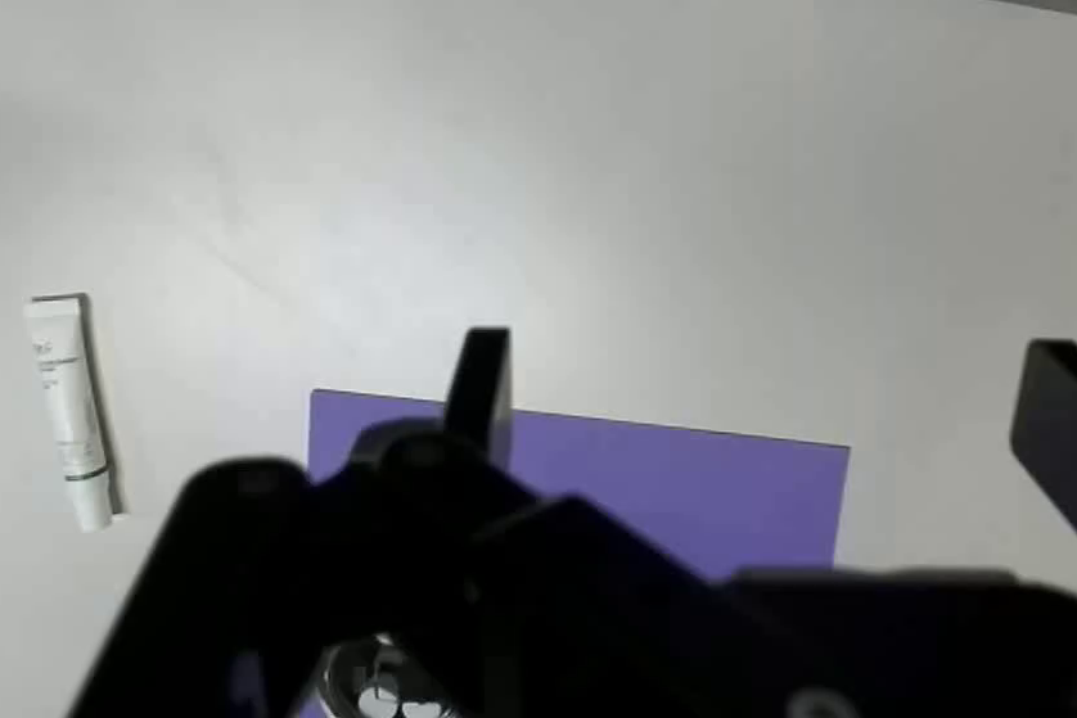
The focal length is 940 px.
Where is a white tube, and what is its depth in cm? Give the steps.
Pixel: (53, 315)
Edge pixels: (50, 298), (97, 530)
Size in the image = sqrt((97 - 50)**2 + (530 - 298)**2) = 237 px
Physical size ~ 14.3 cm
Distance from the camera = focal length * physical size / size in the image = 940 * 14.3 / 237 = 56.7 cm
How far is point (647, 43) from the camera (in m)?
0.514
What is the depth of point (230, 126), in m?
0.531
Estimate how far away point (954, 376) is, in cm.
55.2
